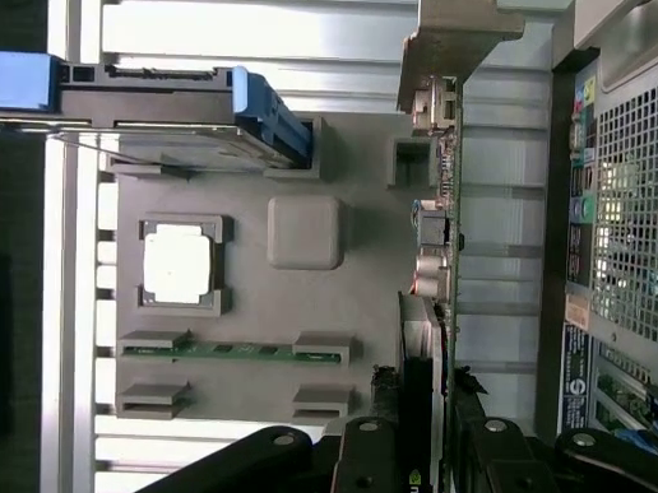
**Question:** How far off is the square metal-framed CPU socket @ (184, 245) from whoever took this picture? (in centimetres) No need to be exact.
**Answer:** 32 cm, roughly.

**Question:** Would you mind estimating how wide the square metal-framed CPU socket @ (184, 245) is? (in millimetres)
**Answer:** My estimate is 49 mm.

